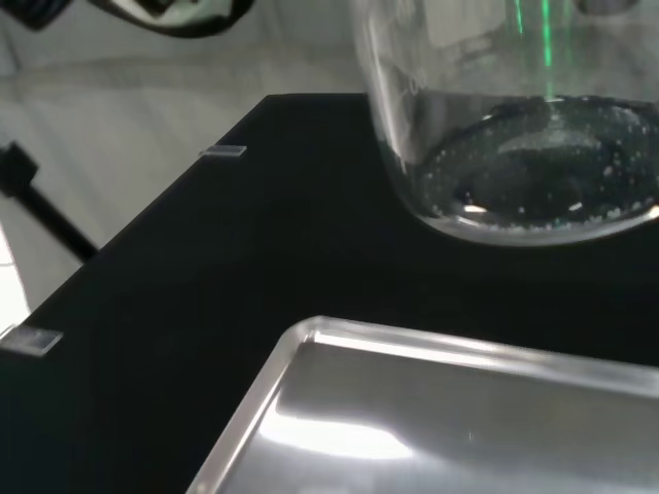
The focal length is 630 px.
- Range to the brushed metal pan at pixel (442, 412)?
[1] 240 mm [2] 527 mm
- 1
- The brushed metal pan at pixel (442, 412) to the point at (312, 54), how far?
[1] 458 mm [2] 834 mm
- 2
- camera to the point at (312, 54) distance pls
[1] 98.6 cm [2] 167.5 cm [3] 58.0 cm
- 1
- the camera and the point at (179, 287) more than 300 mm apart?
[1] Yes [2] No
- 1
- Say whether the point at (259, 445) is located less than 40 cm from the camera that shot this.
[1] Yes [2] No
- 1
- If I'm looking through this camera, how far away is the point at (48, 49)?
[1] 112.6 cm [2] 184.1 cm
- 1
